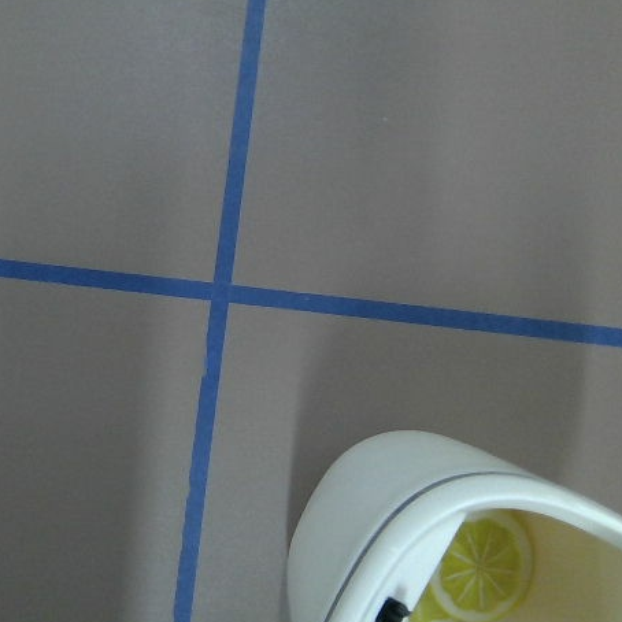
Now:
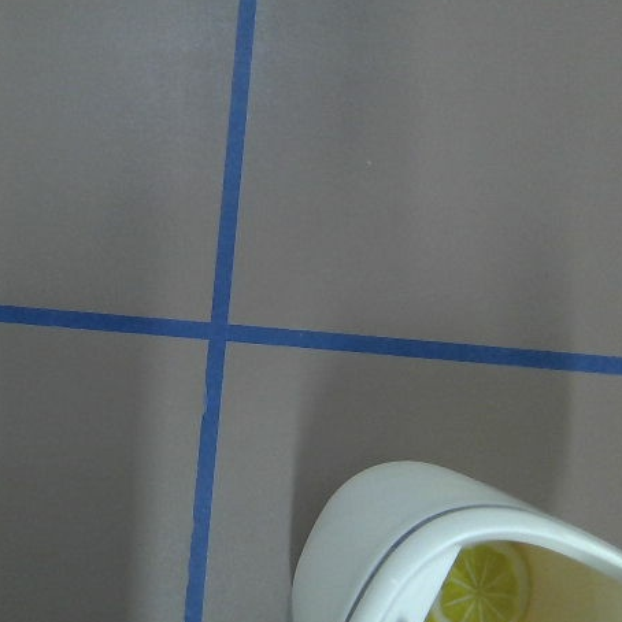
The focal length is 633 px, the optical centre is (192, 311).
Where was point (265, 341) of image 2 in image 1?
[269, 304]
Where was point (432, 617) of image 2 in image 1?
[431, 588]
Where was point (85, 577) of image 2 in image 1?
[78, 538]
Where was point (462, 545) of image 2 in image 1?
[465, 514]
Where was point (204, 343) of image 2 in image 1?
[206, 304]
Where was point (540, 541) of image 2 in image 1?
[549, 512]
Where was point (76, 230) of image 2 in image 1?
[76, 183]
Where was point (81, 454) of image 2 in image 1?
[77, 413]
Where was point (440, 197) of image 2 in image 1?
[458, 158]
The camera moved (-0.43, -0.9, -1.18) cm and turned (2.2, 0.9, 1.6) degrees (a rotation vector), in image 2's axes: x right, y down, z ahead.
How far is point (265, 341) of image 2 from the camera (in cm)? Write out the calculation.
Same point in image 1: (269, 304)
Lens distortion: small
With the camera's turn undone = (269, 304) rotated by (-2.2, -0.9, -1.6) degrees = (259, 326)
Disparity in y = 326 - 341 = -15 px
Pixels from centre = 326 - 311 = 15 px
Depth = (focal length · move down - pixels from centre · move ahead) / disparity = (633 · (-0.9) - 15 · (-1.18)) / (-15) = (-569.7 - (-17.7)) / (-15) = -552 / (-15) = 36.8 cm
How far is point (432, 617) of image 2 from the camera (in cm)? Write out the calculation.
Same point in image 1: (431, 588)
Lens distortion: small
With the camera's turn undone = (431, 588) rotated by (-2.2, -0.9, -1.6) degrees = (432, 609)
Disparity in y = 609 - 617 = -8 px, too small to triangulate
Depth by eye ≈ 33.7 cm
